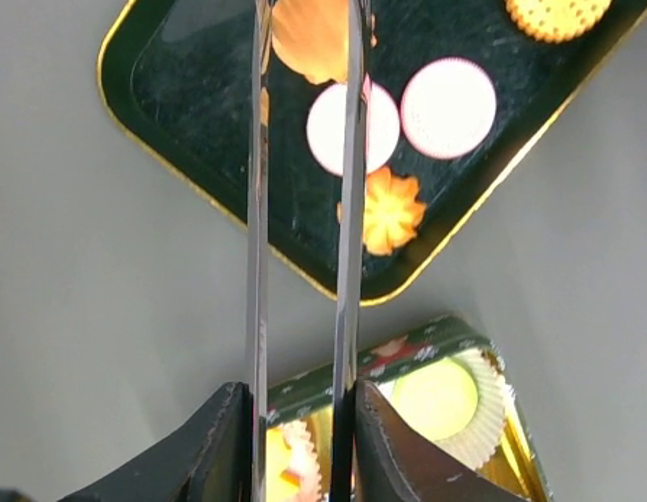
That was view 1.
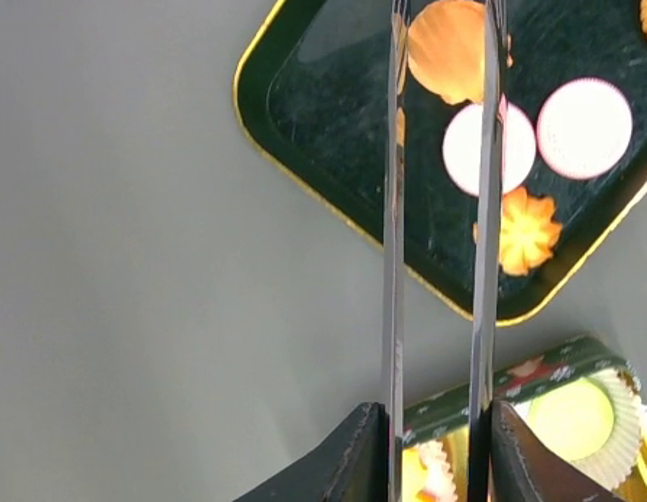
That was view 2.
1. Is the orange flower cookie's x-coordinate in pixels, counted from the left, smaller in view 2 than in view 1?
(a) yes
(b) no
(b) no
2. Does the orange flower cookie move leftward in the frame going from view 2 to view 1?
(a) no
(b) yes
(b) yes
